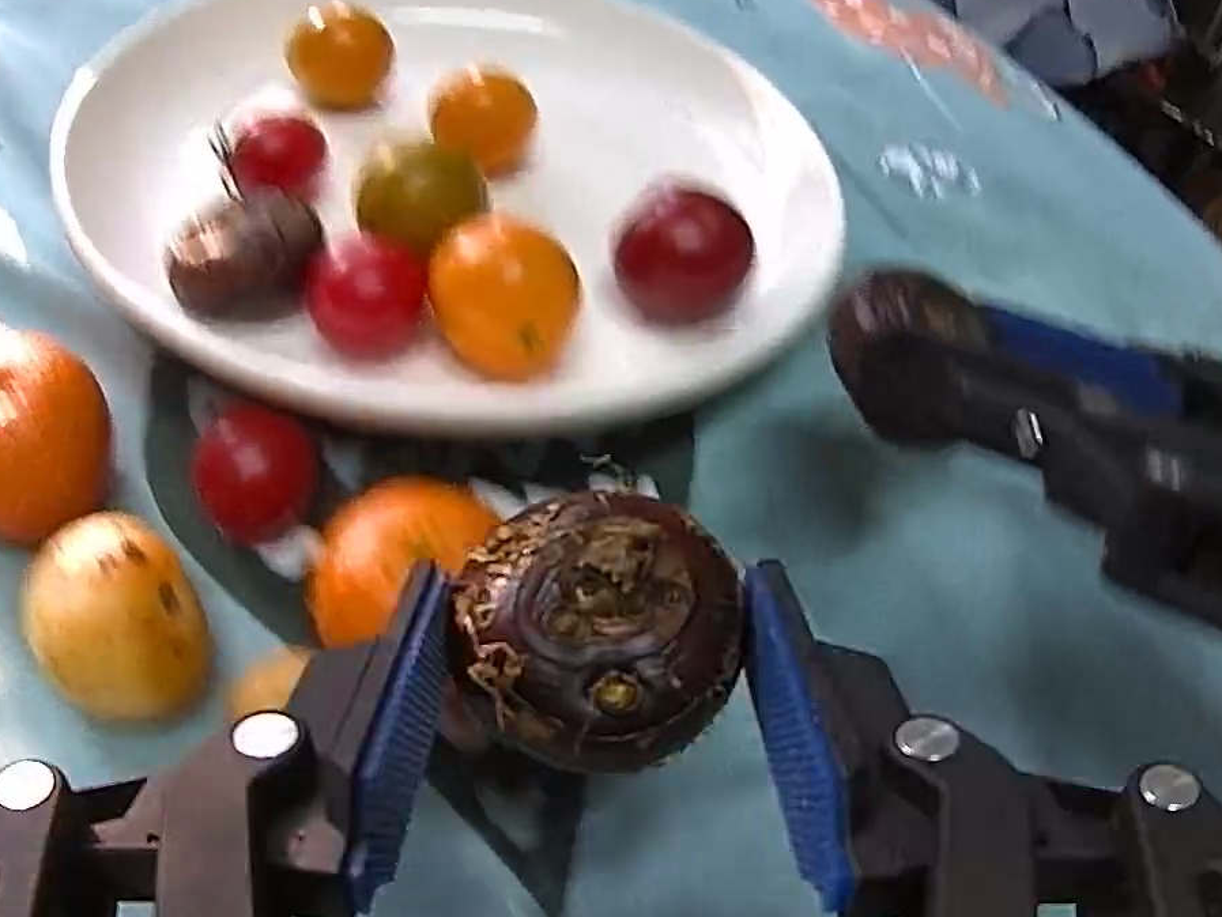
From the look of it, the red tomato at (x=256, y=463) is 16.8 cm from the camera.
The bright red tomato-like fruit at (x=679, y=241) measures 3.6 cm across.
The white plate at (x=634, y=94) lies at roughly 33.4 cm from the camera.
The distance from the camera to the bright red tomato-like fruit at (x=679, y=241) is 21.8 cm.
